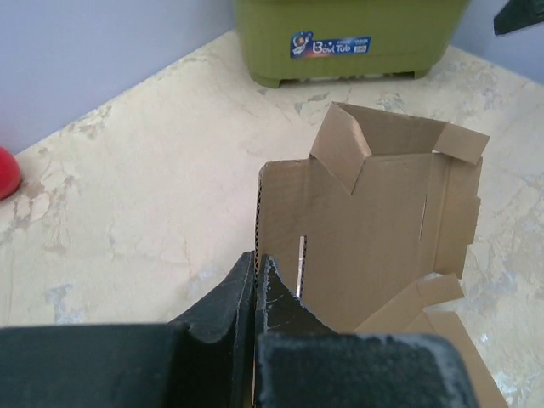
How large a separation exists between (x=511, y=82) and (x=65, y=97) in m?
0.733

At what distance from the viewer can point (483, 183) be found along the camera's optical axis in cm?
45.6

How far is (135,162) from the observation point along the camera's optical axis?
18.95 inches

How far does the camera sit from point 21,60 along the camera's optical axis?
438 mm

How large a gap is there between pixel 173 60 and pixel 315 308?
562 millimetres

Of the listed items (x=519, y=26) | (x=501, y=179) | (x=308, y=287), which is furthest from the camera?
(x=501, y=179)

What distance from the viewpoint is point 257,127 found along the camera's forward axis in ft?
1.692

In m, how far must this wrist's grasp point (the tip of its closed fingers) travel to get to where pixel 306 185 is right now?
0.043

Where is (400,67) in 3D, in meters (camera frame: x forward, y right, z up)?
(0.540, 0.202, 0.228)

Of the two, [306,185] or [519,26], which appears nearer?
[306,185]

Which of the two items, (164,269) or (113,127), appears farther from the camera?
(113,127)

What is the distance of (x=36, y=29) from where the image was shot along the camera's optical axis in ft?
1.414

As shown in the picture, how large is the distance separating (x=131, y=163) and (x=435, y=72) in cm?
53.3

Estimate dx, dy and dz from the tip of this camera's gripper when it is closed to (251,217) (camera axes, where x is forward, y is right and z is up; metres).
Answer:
(0.283, -0.026, 0.011)

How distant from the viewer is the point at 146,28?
537 millimetres

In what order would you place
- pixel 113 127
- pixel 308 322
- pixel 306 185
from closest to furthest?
1. pixel 308 322
2. pixel 306 185
3. pixel 113 127

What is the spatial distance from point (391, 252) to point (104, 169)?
16.04 inches

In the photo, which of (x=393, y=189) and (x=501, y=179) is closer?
(x=393, y=189)

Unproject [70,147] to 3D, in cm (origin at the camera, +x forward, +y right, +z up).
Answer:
(49.8, -31.5, 9.0)

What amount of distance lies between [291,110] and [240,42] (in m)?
0.134

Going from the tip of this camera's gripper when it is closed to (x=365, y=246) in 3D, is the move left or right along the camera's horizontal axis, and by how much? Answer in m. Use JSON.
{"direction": "right", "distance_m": 0.071}

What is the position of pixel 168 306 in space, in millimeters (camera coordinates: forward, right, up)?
(371, -122, -112)

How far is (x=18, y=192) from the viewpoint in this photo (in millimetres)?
455

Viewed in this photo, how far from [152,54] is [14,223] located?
343mm

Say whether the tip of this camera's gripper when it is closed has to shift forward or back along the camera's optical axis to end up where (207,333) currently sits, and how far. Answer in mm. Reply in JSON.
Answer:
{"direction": "back", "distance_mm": 81}

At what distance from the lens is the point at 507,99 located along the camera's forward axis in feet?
1.782

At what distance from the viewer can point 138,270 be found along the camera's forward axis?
39.3cm
